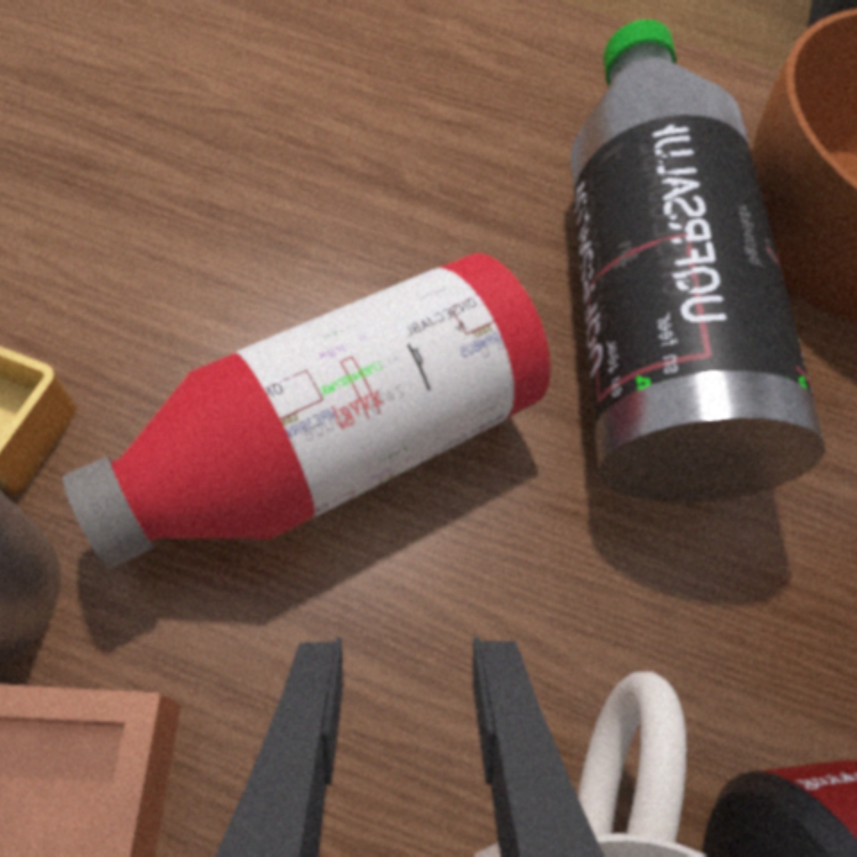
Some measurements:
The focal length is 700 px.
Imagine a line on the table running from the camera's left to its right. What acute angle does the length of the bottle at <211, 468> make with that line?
31°
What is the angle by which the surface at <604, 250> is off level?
70°
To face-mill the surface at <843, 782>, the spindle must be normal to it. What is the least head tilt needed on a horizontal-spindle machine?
23°
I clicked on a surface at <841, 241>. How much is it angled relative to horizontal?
78°
